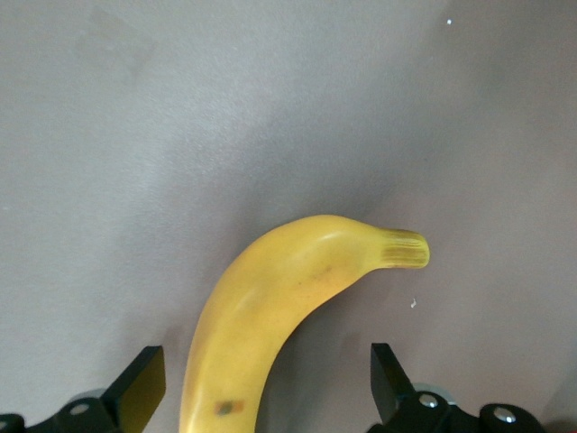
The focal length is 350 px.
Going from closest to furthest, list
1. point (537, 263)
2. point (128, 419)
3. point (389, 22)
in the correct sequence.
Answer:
point (128, 419), point (389, 22), point (537, 263)

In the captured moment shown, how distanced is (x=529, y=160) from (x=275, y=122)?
0.461 ft

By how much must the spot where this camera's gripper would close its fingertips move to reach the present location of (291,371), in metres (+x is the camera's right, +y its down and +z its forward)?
(0.011, 0.015, 0.014)

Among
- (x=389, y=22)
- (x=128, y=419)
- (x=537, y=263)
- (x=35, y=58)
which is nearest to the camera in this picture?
(x=128, y=419)

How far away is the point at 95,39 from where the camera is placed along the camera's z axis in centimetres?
15.2

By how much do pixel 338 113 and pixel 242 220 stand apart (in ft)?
0.231

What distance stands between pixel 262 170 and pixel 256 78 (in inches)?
1.70

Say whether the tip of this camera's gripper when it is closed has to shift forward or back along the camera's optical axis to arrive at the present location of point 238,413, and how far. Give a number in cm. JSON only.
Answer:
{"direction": "back", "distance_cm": 2.5}

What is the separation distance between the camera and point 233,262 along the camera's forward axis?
161mm

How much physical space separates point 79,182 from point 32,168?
20mm

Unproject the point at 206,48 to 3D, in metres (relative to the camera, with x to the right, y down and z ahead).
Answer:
(-0.039, -0.079, 0.159)

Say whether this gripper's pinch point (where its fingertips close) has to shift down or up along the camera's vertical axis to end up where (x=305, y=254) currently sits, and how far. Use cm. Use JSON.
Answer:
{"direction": "up", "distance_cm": 4.8}

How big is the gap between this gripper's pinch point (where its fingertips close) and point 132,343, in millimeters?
65

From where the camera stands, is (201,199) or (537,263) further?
(537,263)

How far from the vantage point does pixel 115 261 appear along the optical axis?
161 millimetres

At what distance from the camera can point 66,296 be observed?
6.24 inches

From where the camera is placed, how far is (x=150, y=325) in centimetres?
16.6

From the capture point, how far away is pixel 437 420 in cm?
9.6

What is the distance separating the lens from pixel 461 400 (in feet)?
0.642

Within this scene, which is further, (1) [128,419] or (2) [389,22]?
(2) [389,22]

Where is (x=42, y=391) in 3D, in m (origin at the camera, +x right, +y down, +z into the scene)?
(-0.115, 0.079, 0.160)

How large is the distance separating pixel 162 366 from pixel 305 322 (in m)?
0.069

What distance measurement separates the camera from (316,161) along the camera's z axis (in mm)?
171

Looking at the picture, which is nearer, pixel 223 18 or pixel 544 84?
pixel 223 18

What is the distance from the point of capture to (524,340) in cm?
19.9

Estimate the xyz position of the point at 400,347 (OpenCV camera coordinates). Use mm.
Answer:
(59, 68, 187)

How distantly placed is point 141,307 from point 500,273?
189 mm
